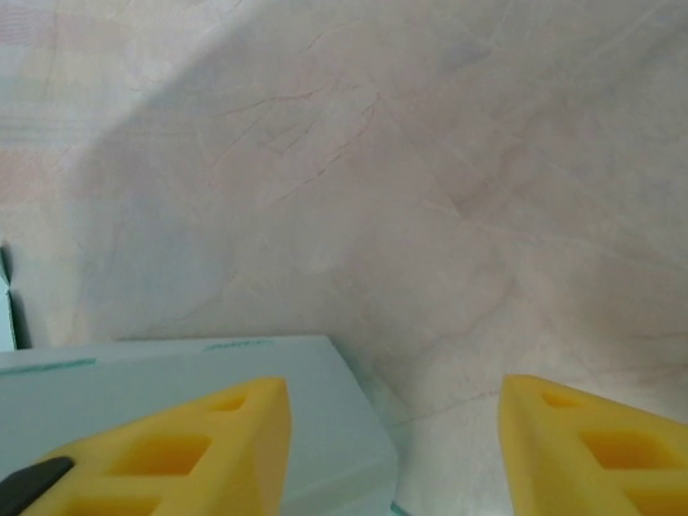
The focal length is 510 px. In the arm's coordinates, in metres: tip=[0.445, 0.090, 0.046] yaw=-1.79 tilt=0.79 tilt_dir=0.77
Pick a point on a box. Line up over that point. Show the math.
Box: pixel (171, 384)
Going straight down, the gripper lands at: (486, 354)
Error right in the picture ≈ -0.056 m
Error up in the picture ≈ -0.006 m
Picture right, in the arm's axes = (cos(yaw), sin(yaw)) = (cos(-1.79), sin(-1.79)) = (-0.217, -0.976)
Picture up, in the arm's axes = (-sin(yaw), cos(yaw)) = (0.976, -0.217)
Move = error right · picture right + error up · picture up = -0.056 · (-0.217, -0.976) + (-0.006) · (0.976, -0.217) = (0.006, 0.056) m
New position = tip + move = (0.445, 0.090) + (0.006, 0.056) = (0.451, 0.146) m
Distance to move = √(0.006² + 0.056²) = 0.056 m
Already lined up (within 0.02 m)? 0.056 ≥ 0.02, so no
